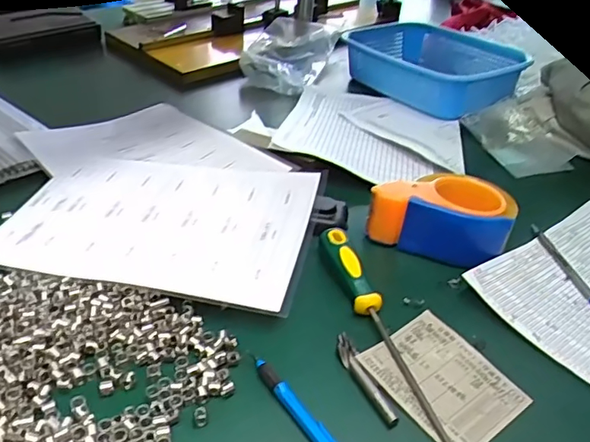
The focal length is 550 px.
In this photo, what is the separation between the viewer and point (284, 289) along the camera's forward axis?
0.477 metres

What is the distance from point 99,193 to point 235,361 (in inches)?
10.85

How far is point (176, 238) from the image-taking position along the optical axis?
0.528m

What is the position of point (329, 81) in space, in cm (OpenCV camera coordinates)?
(6.8, -27.5, 107.6)

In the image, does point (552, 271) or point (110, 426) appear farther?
point (552, 271)

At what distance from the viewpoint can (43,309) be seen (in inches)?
17.57

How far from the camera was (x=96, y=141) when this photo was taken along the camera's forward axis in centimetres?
70.9

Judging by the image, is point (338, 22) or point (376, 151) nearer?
point (376, 151)

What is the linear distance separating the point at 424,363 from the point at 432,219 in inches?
6.21

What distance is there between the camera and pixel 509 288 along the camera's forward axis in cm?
52.3

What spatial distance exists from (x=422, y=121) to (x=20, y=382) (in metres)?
0.660

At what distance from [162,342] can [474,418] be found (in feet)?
0.816

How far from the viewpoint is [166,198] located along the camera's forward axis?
0.595 metres

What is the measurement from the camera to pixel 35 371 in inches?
16.08

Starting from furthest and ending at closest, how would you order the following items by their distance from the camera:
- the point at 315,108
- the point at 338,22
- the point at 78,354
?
the point at 338,22
the point at 315,108
the point at 78,354

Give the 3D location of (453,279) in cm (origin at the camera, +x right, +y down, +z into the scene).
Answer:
(15.5, 5.8, 53.5)

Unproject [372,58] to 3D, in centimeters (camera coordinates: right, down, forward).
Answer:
(13.4, -28.1, 94.2)

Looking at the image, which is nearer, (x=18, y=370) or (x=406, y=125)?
(x=18, y=370)

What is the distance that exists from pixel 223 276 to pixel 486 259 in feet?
0.895

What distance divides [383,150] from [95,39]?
26.08 inches

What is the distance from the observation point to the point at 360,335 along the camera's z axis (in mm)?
474

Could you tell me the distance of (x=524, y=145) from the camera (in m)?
0.796

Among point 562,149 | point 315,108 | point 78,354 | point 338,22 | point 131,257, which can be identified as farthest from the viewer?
point 338,22
